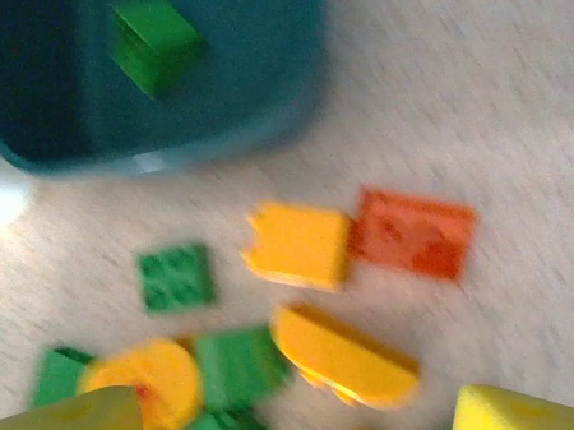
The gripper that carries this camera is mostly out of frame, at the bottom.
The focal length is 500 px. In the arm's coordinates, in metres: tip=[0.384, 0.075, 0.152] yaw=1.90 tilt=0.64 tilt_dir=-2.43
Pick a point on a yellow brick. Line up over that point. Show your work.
Yellow brick: pixel (300, 250)
Where the gripper would land: (373, 344)
Offset right in the image ≈ -0.028 m
Offset up in the image ≈ 0.039 m
Image right, in the arm's axes = (cos(yaw), sin(yaw)) = (cos(1.90), sin(1.90)) = (-0.323, 0.946)
Image up, in the arm's axes = (-sin(yaw), cos(yaw)) = (-0.946, -0.323)
Move = offset right × image right + offset up × image up = -0.028 × (-0.323, 0.946) + 0.039 × (-0.946, -0.323) = (-0.028, -0.039) m
Target = tip + move = (0.384, 0.075) + (-0.028, -0.039) = (0.356, 0.036) m
Distance to move = √((-0.028)² + (-0.039)²) = 0.048 m
Lined up already (within 0.02 m)? 0.048 ≥ 0.02, so no
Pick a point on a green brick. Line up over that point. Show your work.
Green brick: pixel (64, 365)
Where the gripper would land: (373, 344)
Offset right in the image ≈ -0.160 m
Offset up in the image ≈ -0.015 m
Image right, in the arm's axes = (cos(yaw), sin(yaw)) = (cos(1.90), sin(1.90)) = (-0.323, 0.946)
Image up, in the arm's axes = (-sin(yaw), cos(yaw)) = (-0.946, -0.323)
Move = offset right × image right + offset up × image up = -0.160 × (-0.323, 0.946) + (-0.015) × (-0.946, -0.323) = (0.066, -0.147) m
Target = tip + move = (0.384, 0.075) + (0.066, -0.147) = (0.450, -0.072) m
Distance to move = √(0.066² + (-0.147)²) = 0.161 m
Lined up already (within 0.02 m)? 0.161 ≥ 0.02, so no
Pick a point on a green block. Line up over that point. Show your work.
Green block: pixel (157, 44)
Where the gripper would land: (373, 344)
Offset right in the image ≈ -0.097 m
Offset up in the image ≈ 0.141 m
Image right, in the arm's axes = (cos(yaw), sin(yaw)) = (cos(1.90), sin(1.90)) = (-0.323, 0.946)
Image up, in the arm's axes = (-sin(yaw), cos(yaw)) = (-0.946, -0.323)
Move = offset right × image right + offset up × image up = -0.097 × (-0.323, 0.946) + 0.141 × (-0.946, -0.323) = (-0.102, -0.137) m
Target = tip + move = (0.384, 0.075) + (-0.102, -0.137) = (0.282, -0.062) m
Distance to move = √((-0.102)² + (-0.137)²) = 0.171 m
Lined up already (within 0.02 m)? 0.171 ≥ 0.02, so no
